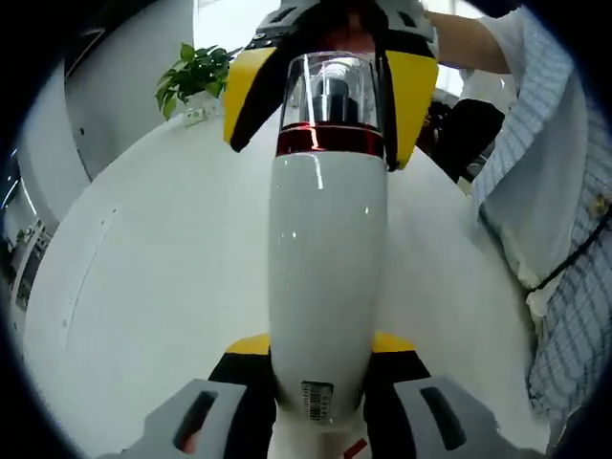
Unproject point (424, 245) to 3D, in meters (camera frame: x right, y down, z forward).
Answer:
(0.104, 0.003, 0.172)

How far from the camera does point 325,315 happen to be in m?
0.062

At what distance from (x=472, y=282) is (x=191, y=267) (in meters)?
0.259

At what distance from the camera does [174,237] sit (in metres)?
0.184

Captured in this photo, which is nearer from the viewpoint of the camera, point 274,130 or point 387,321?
point 387,321

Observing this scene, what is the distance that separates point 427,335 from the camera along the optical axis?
117mm

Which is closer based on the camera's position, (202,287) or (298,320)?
(298,320)

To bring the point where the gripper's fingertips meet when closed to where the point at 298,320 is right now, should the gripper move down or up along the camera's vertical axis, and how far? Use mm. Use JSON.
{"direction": "up", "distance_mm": 24}

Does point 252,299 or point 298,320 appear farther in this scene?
point 252,299

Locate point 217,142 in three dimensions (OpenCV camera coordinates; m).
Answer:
(-0.214, -0.218, 0.370)

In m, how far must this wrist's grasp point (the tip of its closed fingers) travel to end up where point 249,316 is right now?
0.045

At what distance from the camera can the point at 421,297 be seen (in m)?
0.137

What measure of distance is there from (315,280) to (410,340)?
0.337 ft

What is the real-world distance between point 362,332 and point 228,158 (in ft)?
1.116

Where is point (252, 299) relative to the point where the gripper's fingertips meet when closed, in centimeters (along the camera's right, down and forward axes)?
(-4.3, -0.8, 1.6)

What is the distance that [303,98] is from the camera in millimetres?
62

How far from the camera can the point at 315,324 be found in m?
0.063

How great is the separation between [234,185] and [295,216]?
219 millimetres

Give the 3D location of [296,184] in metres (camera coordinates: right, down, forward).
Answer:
(-0.005, -0.018, 0.060)

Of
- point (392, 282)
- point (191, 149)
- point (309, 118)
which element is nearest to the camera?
point (309, 118)

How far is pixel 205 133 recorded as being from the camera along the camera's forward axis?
448 millimetres

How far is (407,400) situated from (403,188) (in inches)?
9.30

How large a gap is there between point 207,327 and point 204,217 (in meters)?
0.128

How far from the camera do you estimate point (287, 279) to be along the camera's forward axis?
0.064m

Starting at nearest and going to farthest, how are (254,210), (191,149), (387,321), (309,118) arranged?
(309,118)
(387,321)
(254,210)
(191,149)

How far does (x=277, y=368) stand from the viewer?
0.236 ft

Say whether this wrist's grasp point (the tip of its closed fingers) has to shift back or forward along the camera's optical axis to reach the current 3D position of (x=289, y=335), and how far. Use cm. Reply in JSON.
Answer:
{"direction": "back", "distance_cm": 5.8}
